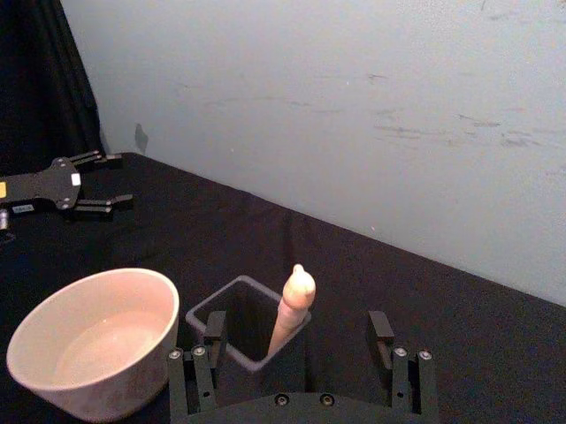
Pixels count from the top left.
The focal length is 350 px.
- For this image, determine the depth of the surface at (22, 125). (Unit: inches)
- 34 in
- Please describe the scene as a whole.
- A black gripper extends into view from the bottom of the picture, facing a surface covered in black material. A pale pinkish bowl sits on the left beside a dark square container that holds an upright, light-coloured object with a rounded, knobbed top. Another robot gripper is visible at the left edge, and a scuffed, pale grey wall stands behind the surface.
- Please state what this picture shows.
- The picture shows a robot gripper near a pale pinkish bowl and a dark square container with a light-coloured, knobbed object standing in it, all on a black surface.
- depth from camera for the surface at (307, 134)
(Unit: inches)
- 20 in
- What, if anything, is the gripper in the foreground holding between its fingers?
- The gripper does not appear to be holding anything between its fingers.
